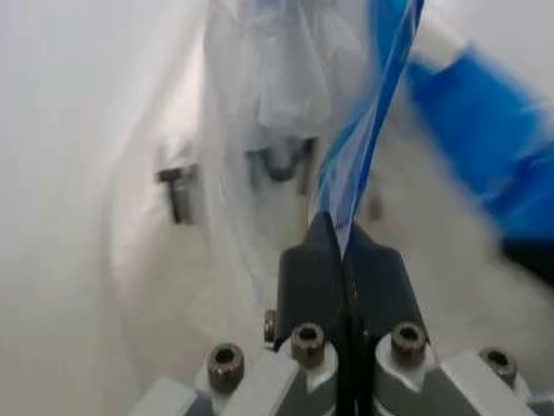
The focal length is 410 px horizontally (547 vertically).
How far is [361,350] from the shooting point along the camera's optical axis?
0.311 ft

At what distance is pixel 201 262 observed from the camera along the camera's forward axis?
296 millimetres

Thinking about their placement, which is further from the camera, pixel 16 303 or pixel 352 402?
pixel 16 303

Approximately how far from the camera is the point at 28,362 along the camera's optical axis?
0.323 m

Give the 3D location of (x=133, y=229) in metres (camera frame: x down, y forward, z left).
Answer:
(0.012, 0.281, 0.097)

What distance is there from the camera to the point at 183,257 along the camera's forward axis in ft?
0.958

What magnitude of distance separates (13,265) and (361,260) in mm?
277

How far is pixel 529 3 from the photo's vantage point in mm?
399

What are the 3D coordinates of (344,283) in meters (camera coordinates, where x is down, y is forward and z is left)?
(0.016, 0.113, -0.019)

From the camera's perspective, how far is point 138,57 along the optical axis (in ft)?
0.918

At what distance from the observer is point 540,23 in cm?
41.3

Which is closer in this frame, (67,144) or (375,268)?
(375,268)

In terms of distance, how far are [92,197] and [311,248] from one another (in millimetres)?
227

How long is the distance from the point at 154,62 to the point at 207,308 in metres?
0.138

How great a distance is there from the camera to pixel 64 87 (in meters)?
0.271

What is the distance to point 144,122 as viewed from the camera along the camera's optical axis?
10.94 inches

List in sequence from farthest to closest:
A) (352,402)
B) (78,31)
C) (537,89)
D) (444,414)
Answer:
(537,89) → (78,31) → (352,402) → (444,414)

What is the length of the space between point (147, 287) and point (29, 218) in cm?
8.8

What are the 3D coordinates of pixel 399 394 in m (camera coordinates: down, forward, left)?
(0.030, 0.085, -0.027)

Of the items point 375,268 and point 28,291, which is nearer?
point 375,268

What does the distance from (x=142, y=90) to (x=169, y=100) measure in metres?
0.024

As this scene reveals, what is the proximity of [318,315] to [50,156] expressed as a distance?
247mm

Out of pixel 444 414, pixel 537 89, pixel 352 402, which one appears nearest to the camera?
pixel 444 414
